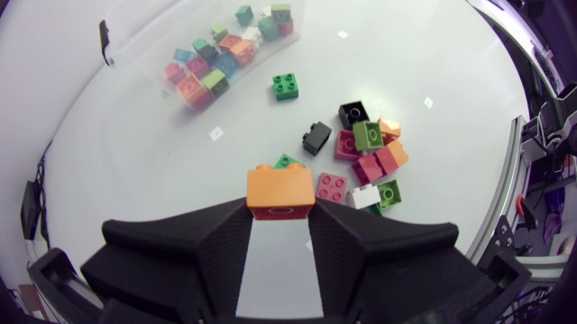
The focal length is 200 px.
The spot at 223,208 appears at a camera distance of 7.7 centimeters.
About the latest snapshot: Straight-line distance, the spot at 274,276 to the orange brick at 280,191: 18.7 centimeters.
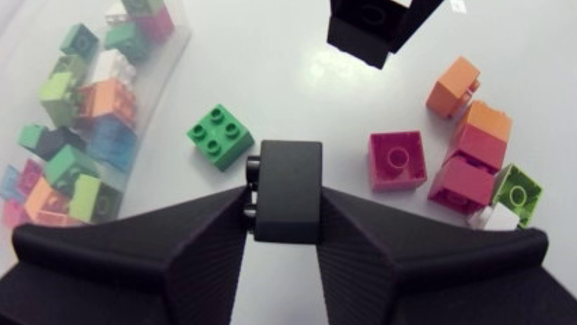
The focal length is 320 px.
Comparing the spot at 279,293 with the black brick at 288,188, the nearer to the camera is the black brick at 288,188.
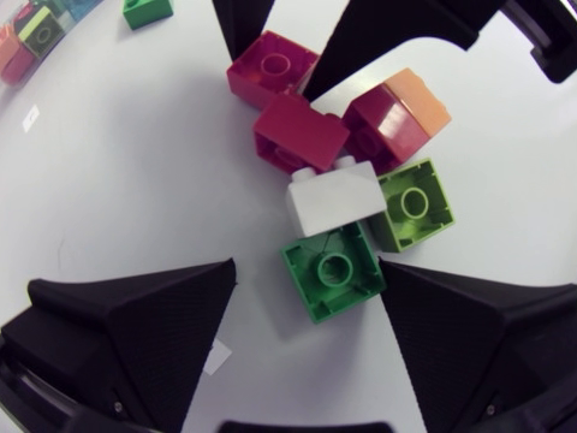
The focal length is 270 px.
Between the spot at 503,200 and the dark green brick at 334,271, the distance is 12.0 centimeters.
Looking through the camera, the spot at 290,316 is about 11.8 centimeters away.
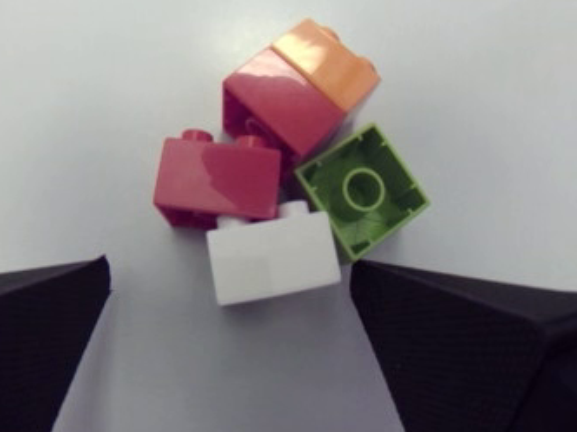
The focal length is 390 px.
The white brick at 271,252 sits 9.8 centimeters from the camera.
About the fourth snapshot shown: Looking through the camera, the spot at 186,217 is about 10.9 centimeters away.
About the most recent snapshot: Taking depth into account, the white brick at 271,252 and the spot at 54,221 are 7.9 centimeters apart.
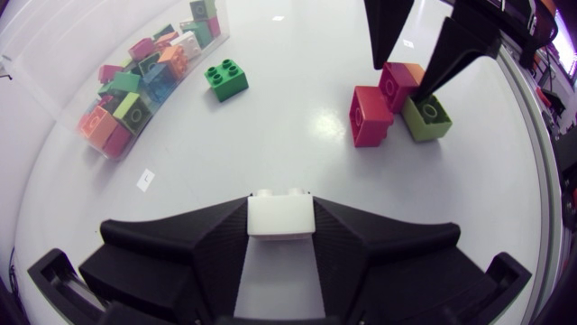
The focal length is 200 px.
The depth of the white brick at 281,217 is 9.3 centimeters.
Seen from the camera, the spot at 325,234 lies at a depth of 7.7 centimeters.
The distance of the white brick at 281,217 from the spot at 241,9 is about 37.5 centimeters.
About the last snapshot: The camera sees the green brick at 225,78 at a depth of 17.1 centimeters.
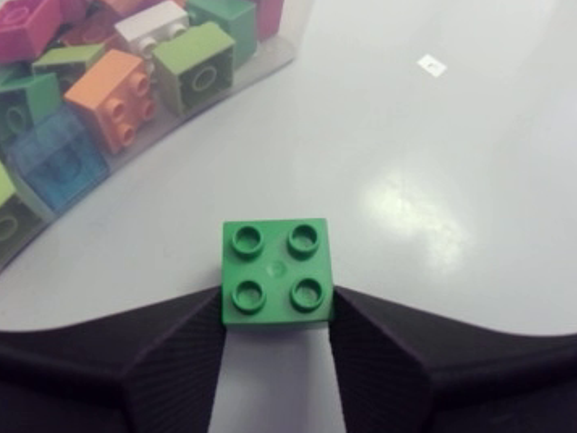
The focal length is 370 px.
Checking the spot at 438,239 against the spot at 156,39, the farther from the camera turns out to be the spot at 438,239.
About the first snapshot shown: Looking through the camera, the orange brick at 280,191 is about 9.4 centimeters away.
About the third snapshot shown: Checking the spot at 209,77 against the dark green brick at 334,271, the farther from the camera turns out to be the spot at 209,77.
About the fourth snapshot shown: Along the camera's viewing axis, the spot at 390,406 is 12.5 centimeters out.
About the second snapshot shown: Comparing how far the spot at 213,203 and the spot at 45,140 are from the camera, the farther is the spot at 45,140.
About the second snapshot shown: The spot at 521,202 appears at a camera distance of 16.0 centimeters.
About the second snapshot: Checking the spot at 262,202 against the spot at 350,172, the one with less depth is the spot at 262,202.
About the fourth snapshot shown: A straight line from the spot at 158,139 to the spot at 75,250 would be 4.9 centimeters long.
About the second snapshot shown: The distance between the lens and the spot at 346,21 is 13.6 centimeters.
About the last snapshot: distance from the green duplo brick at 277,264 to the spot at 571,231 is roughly 16.2 centimeters
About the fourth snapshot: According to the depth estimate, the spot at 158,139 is 13.1 centimeters from the camera.
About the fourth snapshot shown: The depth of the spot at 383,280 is 9.6 centimeters.
